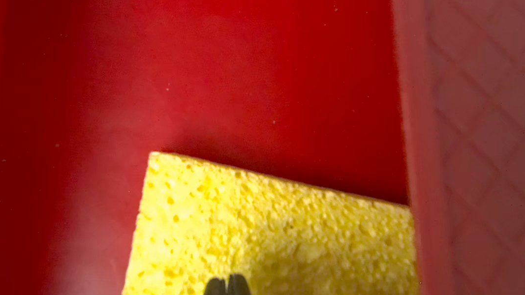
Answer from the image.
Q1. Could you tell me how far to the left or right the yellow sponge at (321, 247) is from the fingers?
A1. About 0.031 m to the right.

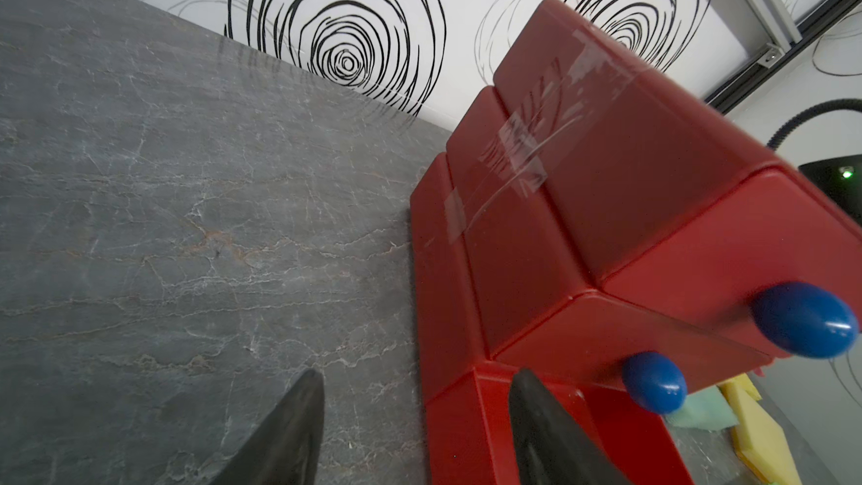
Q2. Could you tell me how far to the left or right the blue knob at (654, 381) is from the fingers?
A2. About 0.133 m to the right.

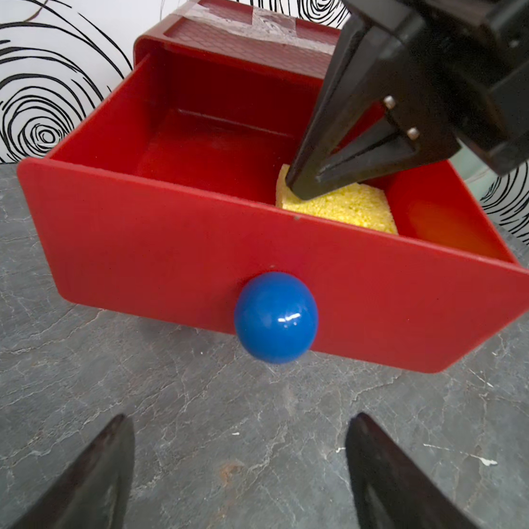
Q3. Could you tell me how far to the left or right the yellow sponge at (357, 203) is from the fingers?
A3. About 0.073 m to the right.

